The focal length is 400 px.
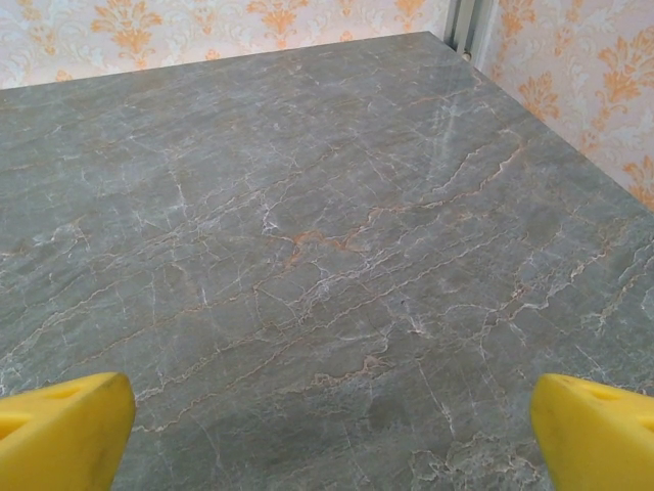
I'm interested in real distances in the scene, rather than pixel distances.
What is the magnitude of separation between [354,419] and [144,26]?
1.270 ft

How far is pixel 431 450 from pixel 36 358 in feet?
0.58

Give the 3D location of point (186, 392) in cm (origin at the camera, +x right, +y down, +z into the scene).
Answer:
(-6.1, 6.4, 16.8)

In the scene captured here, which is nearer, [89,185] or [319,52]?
[89,185]

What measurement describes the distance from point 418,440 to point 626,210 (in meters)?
0.19

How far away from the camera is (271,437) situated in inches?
6.14

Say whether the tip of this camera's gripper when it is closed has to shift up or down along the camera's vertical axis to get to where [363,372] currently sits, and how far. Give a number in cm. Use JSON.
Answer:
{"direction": "down", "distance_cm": 2.2}

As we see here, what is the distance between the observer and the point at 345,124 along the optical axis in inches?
12.13

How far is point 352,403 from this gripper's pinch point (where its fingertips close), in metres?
0.08

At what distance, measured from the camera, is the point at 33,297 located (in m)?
0.20

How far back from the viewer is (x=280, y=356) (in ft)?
0.59

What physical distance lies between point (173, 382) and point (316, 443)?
0.07m

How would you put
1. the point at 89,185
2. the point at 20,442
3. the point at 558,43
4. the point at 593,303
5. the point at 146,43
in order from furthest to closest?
1. the point at 146,43
2. the point at 558,43
3. the point at 89,185
4. the point at 593,303
5. the point at 20,442

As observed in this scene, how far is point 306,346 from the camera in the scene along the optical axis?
182 millimetres

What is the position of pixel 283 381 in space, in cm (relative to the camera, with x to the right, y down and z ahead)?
(-2.0, 6.0, 17.1)

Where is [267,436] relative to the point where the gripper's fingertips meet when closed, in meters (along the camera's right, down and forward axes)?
(-0.026, 0.041, 0.063)

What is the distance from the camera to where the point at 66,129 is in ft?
1.02

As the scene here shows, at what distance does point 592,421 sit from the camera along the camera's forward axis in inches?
2.88

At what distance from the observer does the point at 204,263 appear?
21.6 cm

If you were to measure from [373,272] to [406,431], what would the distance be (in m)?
0.08

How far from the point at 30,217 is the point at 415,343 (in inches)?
9.44

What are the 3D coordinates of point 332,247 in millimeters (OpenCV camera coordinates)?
(1, 3, 223)

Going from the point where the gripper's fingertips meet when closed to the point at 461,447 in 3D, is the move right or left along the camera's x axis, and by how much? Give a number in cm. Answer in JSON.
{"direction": "right", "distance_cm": 5.0}

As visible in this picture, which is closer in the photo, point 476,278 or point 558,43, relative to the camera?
point 476,278

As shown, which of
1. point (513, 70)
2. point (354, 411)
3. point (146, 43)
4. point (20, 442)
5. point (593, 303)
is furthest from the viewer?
point (513, 70)

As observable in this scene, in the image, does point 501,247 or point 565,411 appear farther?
point 501,247

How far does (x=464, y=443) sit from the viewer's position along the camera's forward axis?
0.504 ft
